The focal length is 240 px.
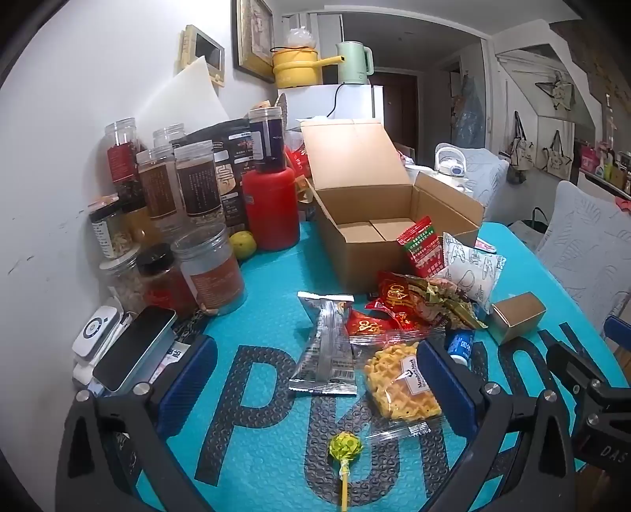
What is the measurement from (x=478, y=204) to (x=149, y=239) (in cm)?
54.3

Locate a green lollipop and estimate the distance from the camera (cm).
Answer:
(347, 449), 14.7 cm

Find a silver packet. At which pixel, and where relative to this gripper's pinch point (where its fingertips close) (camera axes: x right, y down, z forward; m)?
(327, 346), offset (0.013, 0.043, 0.097)

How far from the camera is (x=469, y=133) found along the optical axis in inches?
63.56

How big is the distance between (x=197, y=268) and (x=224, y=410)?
0.17m

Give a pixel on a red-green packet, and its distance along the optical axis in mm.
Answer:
(424,247), 291 mm

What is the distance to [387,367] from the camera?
8.11 inches

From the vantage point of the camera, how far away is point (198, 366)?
8.6 cm

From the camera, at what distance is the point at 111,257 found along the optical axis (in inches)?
10.72

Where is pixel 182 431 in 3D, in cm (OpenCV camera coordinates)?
(-13.2, 16.5, 17.3)

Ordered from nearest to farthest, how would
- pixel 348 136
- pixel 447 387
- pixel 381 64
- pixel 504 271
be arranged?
pixel 447 387
pixel 504 271
pixel 348 136
pixel 381 64

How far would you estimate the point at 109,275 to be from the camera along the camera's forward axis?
10.29 inches

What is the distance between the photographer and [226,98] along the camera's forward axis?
0.64 metres

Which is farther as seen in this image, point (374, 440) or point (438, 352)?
point (374, 440)

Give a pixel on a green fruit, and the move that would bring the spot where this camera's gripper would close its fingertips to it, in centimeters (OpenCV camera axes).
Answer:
(242, 243), offset (-13.2, -7.7, 30.3)

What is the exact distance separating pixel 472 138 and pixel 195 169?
230.9 cm

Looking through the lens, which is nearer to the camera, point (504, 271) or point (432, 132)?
point (504, 271)

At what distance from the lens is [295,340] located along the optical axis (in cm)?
28.2

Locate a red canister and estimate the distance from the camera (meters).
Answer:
(269, 209), 0.422 meters

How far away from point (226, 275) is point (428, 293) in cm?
24.5

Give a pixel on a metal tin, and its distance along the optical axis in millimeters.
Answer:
(133, 355), 211 millimeters

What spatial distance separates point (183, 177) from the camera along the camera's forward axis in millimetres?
286

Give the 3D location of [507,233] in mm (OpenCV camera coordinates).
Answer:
(478, -82, 456)
